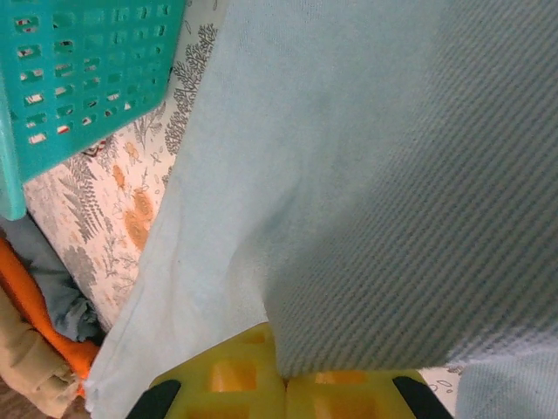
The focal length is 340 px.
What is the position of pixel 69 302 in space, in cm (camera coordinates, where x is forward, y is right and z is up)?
(52.2, -32.9, -14.4)

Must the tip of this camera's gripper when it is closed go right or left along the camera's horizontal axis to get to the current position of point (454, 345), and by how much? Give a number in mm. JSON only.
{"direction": "right", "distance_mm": 32}

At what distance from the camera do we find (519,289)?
64 millimetres

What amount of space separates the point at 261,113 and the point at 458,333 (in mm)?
136

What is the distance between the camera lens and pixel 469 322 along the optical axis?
0.212ft

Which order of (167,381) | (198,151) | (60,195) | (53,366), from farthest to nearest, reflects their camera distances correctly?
(53,366), (60,195), (198,151), (167,381)

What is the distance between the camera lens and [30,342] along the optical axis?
0.48m

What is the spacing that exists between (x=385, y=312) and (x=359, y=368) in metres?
0.01

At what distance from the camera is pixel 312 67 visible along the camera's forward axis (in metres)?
0.15

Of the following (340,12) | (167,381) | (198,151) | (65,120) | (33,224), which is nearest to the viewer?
(167,381)

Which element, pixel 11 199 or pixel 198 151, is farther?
pixel 198 151

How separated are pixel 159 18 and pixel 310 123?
0.10 metres

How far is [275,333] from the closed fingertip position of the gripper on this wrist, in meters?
0.01

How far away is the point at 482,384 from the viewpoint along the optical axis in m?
0.15

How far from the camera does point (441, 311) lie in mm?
67

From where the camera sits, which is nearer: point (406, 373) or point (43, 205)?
point (406, 373)

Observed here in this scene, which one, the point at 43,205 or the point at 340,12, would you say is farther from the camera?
the point at 43,205

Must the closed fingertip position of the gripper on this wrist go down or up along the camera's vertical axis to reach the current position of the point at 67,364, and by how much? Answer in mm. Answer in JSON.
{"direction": "down", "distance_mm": 189}

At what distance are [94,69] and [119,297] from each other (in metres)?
0.35

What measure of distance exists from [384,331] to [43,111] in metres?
0.16

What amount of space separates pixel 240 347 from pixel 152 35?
0.17 metres

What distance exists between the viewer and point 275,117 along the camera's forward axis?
167 millimetres

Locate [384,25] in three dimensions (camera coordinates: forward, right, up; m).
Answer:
(0.125, 0.038, 0.068)

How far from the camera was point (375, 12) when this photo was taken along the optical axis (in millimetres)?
126

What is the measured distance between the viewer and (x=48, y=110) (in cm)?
15.0

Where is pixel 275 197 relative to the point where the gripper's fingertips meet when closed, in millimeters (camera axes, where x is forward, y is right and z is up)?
(87, -4, 42)

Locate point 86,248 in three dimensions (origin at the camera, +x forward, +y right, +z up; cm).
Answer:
(44.7, -25.8, -5.2)
